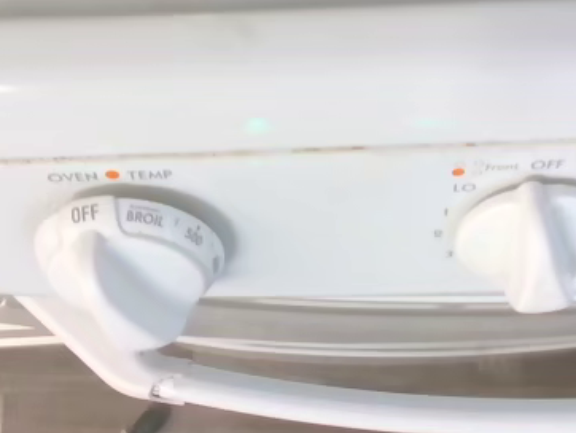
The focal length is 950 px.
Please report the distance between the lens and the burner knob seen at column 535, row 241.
Looking through the camera, the burner knob seen at column 535, row 241 is about 11.2 inches away.
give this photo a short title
white stove control knobs
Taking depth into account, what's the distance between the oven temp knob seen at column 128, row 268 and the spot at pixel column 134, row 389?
Taking depth into account, the oven temp knob seen at column 128, row 268 and the spot at pixel column 134, row 389 are 4.6 inches apart.
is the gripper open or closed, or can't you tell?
can't tell, no clear gripper in view
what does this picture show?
it shows the front of a white stove with two white knobs, small orange indicator marks, and a curved white handle below.
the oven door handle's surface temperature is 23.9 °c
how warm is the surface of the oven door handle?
23.9 °c
